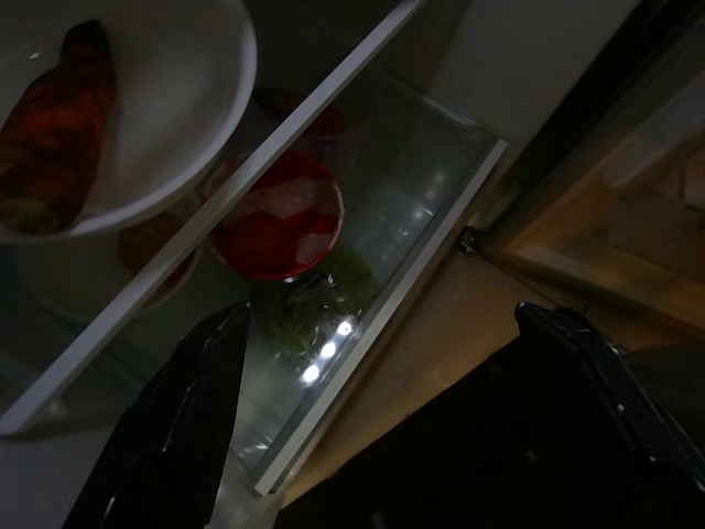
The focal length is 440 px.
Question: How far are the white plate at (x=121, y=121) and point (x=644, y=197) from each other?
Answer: About 0.501 meters.

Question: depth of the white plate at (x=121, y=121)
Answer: 0.199 meters or so.

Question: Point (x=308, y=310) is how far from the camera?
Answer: Looks like 0.463 meters.

